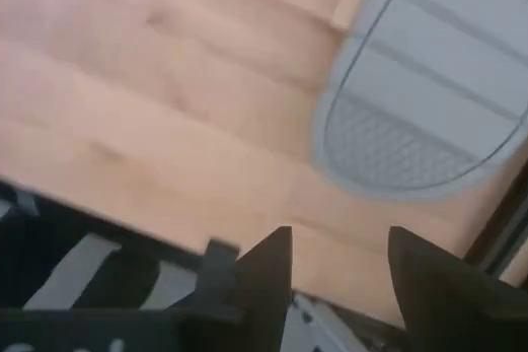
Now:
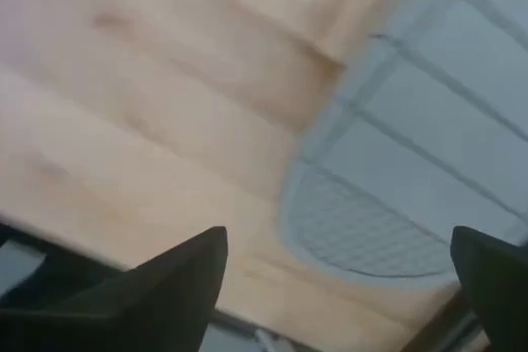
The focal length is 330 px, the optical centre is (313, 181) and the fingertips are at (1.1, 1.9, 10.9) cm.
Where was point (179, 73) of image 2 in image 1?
[215, 56]
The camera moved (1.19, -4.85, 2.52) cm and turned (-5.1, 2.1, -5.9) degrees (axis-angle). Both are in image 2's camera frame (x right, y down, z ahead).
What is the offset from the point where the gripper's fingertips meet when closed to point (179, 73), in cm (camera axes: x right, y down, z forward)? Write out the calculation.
Same point in image 1: (215, 56)
Lens distortion: small
Corrected for the turn = (215, 56) rotated by (5.1, -2.1, 5.9) degrees = (213, 9)
Shift in y = 9 - 73 = -64 px
Pixels from centre = 9 - 181 = -172 px
Depth = (focal length * move down - pixels from centre * move ahead) / shift = (330 * (-4.85) - (-172) * 2.52) / (-64) = (-1600.5 - (-433.44)) / (-64) = -1167.06 / (-64) = 18.2 cm
Right of the camera = (x - centre x) * depth / focal length = (179 - 313) * 18.2 / 330 = -7.4 cm
Down from the camera = (y - centre y) * depth / focal length = (73 - 181) * 18.2 / 330 = -6.0 cm
Offset = (right, down, depth) - fingertips = (-7.4, -6.0, 18.2) - (1.1, 1.9, 10.9) = (-8.5, -7.9, 7.3) cm
Would the fingertips close on that exact spot? no
